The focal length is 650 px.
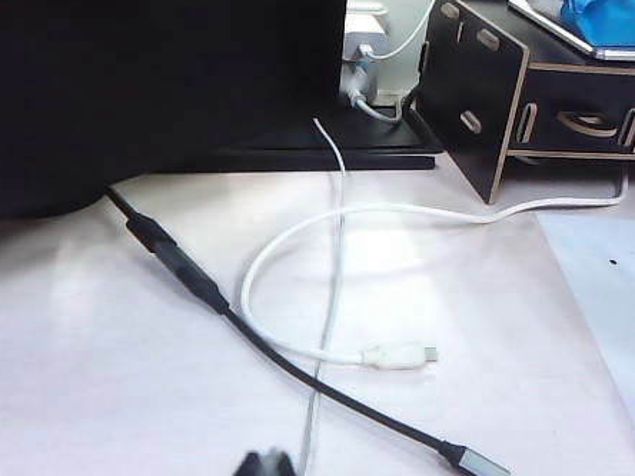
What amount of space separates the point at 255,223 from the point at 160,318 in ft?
0.365

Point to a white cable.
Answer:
(336, 285)

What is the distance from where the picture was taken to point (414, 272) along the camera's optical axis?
1.338ft

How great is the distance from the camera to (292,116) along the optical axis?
0.471 metres

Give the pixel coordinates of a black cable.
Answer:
[295,370]

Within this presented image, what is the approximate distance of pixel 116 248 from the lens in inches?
16.04

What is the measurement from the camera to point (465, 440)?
0.975 ft

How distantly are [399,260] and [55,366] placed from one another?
0.210 m

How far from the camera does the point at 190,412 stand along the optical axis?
301mm

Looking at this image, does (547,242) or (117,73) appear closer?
(117,73)

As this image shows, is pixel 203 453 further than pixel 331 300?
No

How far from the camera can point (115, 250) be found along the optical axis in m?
0.406

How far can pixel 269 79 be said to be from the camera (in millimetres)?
435

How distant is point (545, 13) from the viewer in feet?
1.625

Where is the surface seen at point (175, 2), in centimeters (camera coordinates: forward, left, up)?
(35.4, 7.8, 12.9)

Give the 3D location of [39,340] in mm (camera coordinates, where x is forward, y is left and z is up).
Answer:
(334, 140, -52)

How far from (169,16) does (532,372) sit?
0.894 feet

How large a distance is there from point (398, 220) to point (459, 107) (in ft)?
0.435

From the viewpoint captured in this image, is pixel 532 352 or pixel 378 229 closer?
pixel 532 352
